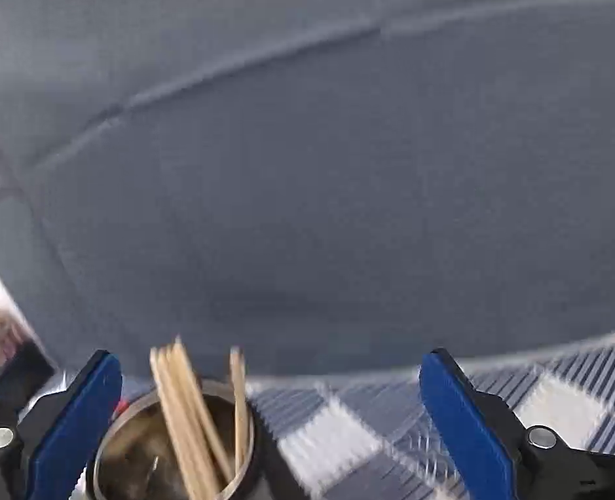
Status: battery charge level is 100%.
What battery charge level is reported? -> 100%
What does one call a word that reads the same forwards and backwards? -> Such a word is called a palindrome.
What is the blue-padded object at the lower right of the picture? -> It is one of the gripper's fingers.
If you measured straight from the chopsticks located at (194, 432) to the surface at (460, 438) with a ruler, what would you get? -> 7.1 inches
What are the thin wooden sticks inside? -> A round metal container
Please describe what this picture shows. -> Between two blue-padded gripper fingers, the picture shows a metal container holding thin wooden sticks on a patterned blue and white surface, with a large expanse of grey fabric behind it.
